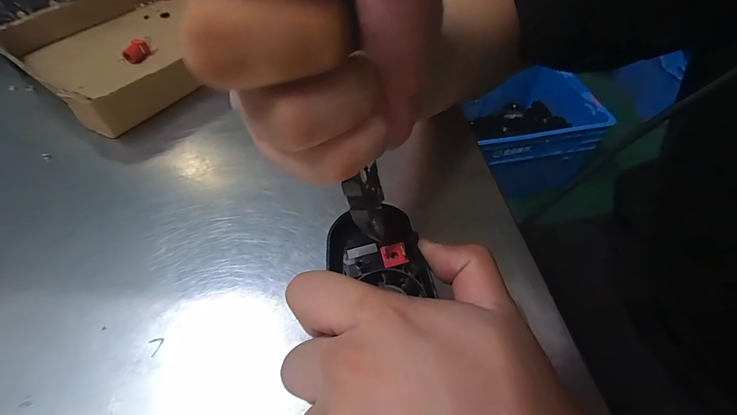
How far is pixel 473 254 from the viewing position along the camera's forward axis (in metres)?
0.154

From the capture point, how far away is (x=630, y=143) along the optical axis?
1034 millimetres

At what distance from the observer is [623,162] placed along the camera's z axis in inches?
41.31

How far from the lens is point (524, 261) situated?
0.237m

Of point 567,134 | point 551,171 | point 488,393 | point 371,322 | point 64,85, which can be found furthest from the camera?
point 551,171

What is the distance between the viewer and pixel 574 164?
109.8 centimetres

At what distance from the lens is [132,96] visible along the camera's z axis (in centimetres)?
28.1

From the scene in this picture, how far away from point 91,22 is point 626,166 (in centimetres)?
128.1

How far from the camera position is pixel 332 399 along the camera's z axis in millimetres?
111

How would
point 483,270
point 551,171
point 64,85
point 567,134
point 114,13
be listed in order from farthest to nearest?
point 551,171
point 567,134
point 114,13
point 64,85
point 483,270

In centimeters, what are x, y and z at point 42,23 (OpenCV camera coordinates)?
(-36.5, -20.5, 38.7)

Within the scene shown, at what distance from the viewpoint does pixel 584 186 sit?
43.17 inches

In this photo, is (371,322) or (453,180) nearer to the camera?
(371,322)

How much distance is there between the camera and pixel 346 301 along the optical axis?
13.9cm

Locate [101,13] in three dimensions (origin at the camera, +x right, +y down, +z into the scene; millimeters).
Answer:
(-324, -235, 420)

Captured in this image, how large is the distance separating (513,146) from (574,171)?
27.9cm

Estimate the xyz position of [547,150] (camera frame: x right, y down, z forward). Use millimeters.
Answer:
(544, -173, 1049)

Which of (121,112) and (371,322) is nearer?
(371,322)

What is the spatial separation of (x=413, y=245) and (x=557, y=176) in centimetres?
112.3

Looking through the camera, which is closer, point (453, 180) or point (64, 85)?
point (453, 180)

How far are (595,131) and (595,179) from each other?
0.539 feet

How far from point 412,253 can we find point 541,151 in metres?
1.026

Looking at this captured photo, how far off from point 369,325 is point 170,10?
48.4 centimetres
